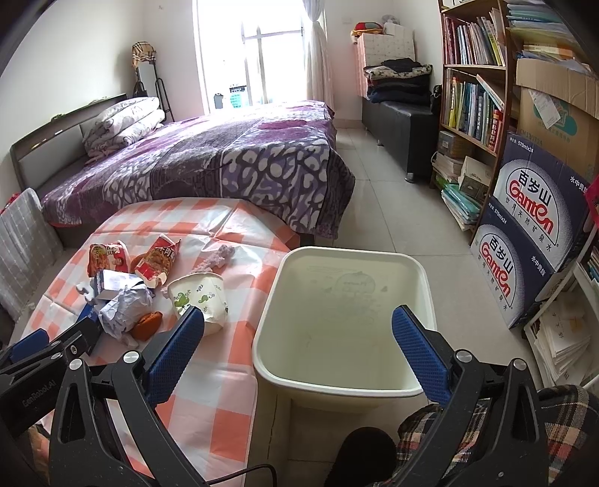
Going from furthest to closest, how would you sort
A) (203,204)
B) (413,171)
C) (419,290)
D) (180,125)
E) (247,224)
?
(180,125), (413,171), (203,204), (247,224), (419,290)

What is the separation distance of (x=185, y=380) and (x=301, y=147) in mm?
542

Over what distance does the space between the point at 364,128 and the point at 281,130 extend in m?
1.89

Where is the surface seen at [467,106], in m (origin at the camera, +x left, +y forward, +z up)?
(-0.717, 0.658, 0.590)

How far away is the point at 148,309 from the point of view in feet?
0.92

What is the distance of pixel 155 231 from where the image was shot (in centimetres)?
44.0

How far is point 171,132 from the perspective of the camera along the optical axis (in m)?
1.22

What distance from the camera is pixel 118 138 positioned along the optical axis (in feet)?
3.98

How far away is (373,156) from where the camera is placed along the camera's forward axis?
4.837 ft

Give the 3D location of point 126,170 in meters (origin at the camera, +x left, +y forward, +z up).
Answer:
(0.640, 0.646, 0.275)

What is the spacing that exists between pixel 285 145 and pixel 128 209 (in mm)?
523

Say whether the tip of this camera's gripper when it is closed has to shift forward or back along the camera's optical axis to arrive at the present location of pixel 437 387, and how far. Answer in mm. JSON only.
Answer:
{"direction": "back", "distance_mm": 71}

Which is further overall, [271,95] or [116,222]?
[271,95]

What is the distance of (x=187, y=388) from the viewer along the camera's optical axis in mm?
204

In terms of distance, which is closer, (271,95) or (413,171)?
(413,171)

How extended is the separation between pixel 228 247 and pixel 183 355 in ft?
1.02

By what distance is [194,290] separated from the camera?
0.903 feet

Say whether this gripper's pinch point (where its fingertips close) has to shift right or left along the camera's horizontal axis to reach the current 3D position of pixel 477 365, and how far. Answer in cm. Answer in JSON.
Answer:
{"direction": "right", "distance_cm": 6.0}

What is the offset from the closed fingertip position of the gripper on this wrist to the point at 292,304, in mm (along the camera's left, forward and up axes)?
(14, 267, -68)

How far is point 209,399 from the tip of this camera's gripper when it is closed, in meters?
0.18

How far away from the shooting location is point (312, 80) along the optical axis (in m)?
1.90

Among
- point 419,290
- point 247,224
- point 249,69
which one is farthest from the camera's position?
point 249,69

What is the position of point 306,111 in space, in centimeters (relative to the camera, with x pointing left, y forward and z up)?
(-3.6, 101.0, 65.8)

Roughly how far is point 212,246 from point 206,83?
272.1cm

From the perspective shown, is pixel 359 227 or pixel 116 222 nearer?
pixel 116 222

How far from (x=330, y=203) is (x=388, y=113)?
1.09 m

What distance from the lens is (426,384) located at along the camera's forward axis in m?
0.07
